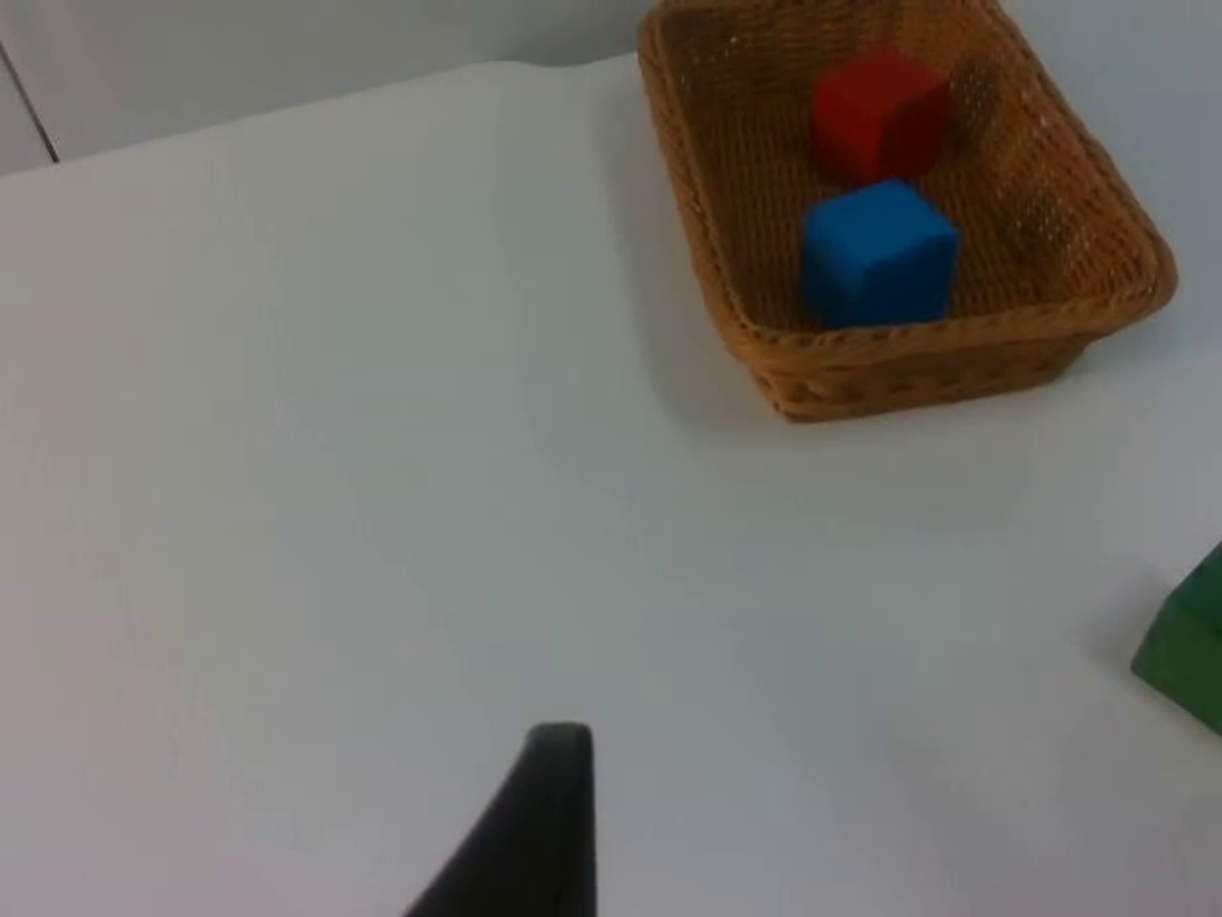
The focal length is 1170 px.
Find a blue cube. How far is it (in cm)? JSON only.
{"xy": [881, 249], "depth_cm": 50.9}
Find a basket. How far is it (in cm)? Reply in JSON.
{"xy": [1066, 262], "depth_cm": 54.8}
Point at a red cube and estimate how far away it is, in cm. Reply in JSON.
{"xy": [881, 119], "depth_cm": 57.7}
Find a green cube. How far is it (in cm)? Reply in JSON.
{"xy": [1177, 660], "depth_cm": 41.9}
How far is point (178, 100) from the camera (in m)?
0.683
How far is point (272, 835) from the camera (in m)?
0.416
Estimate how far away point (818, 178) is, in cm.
62.9
